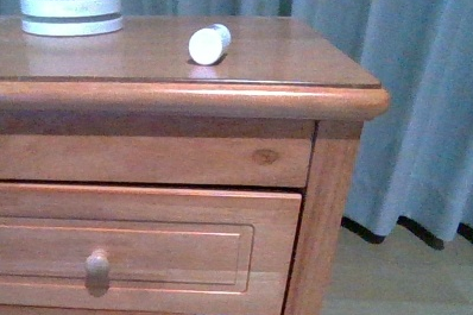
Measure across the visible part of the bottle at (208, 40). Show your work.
Physical size ≈ 3.1 cm
Edges: (204, 27), (216, 62)
Size in the image = sqrt((216 - 204)^2 + (62 - 27)^2) = 37 px
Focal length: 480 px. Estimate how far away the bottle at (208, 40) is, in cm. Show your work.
Distance = focal length * physical size / size in the image = 480 * 3.1 / 37 = 40.2 cm
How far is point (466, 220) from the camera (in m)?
1.073
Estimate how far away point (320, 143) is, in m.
0.394
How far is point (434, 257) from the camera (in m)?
1.035
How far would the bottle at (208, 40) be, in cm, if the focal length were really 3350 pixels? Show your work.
Distance = focal length * physical size / size in the image = 3350 * 3.1 / 37 = 280.7 cm
